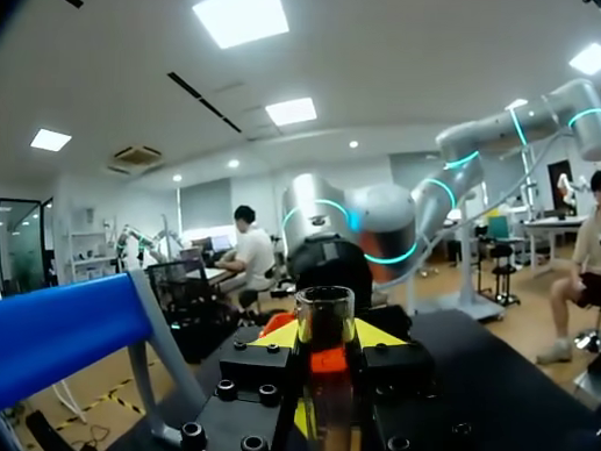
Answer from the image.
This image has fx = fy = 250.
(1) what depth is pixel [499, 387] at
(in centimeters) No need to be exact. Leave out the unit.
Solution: 23
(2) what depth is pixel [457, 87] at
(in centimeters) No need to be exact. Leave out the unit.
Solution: 234
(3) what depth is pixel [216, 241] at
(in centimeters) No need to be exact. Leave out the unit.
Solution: 577
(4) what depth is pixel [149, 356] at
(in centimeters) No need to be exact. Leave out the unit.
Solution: 187
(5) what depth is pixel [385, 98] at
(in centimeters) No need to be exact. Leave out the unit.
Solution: 282
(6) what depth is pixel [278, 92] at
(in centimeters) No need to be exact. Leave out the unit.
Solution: 256
